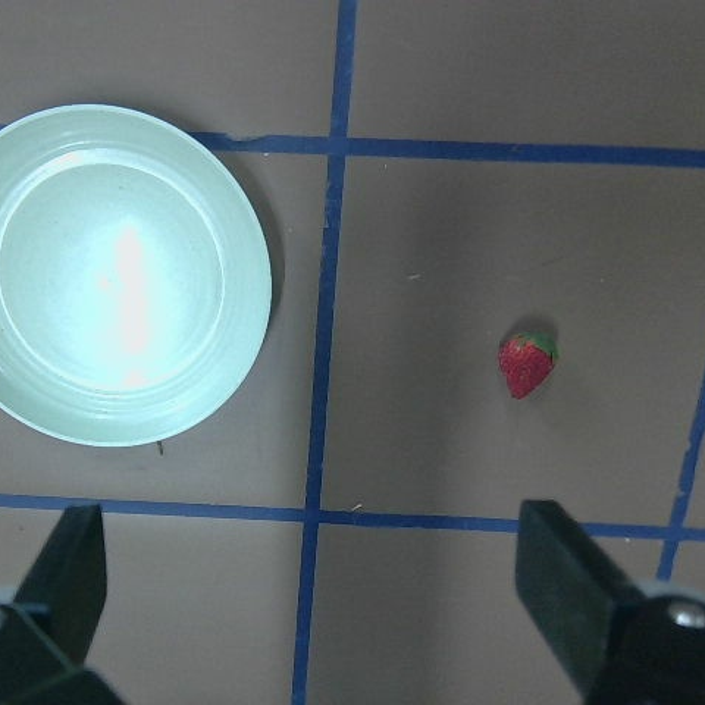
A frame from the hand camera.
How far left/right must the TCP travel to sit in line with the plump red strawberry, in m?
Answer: 0.139 metres right
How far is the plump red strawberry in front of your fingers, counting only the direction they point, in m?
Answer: ~0.241 metres
